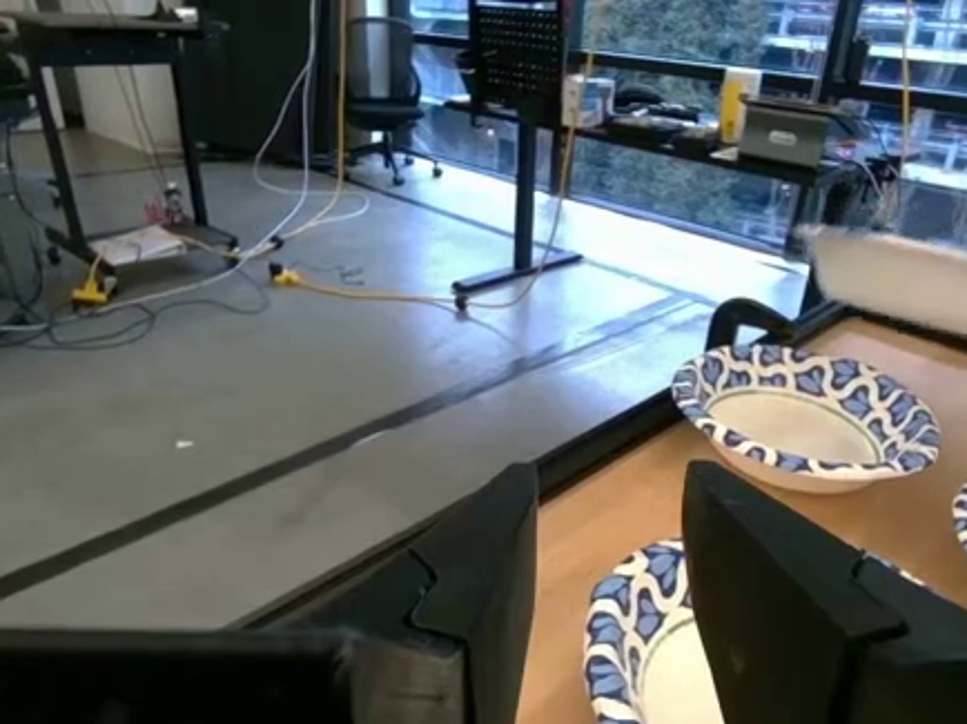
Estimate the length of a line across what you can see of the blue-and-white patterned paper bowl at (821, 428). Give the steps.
Actual size: about 17.4 cm
Opposite edges: (674, 397), (939, 446)
Apparent size = sqrt((939 - 674)^2 + (446 - 397)^2) = 269 px
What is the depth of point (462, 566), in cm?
7.1
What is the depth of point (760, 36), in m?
3.19
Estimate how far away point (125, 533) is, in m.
1.60
